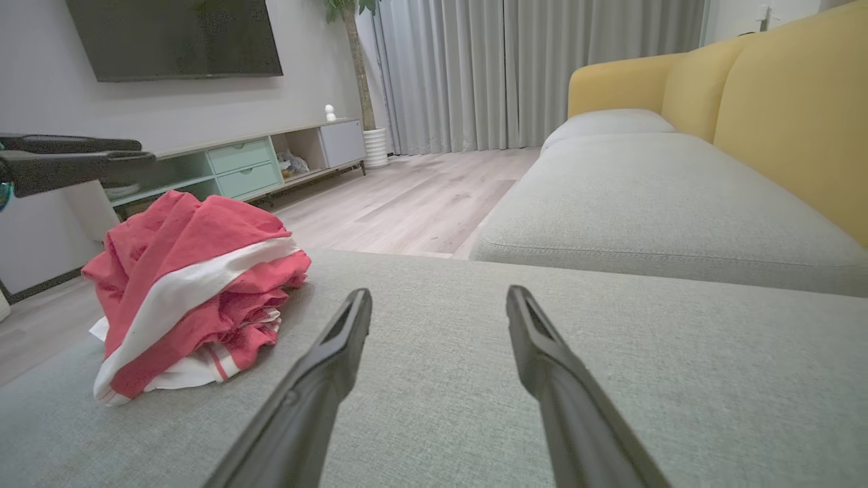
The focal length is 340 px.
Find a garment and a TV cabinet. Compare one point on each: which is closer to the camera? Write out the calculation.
Garment: pixel (189, 285), depth ≈ 25.1 cm
TV cabinet: pixel (244, 169), depth ≈ 204.9 cm
Compare the depths: 25.1 < 204.9
Closer to the camera: garment
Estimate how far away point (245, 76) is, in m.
2.272
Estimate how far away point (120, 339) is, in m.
0.252
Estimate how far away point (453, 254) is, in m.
1.320
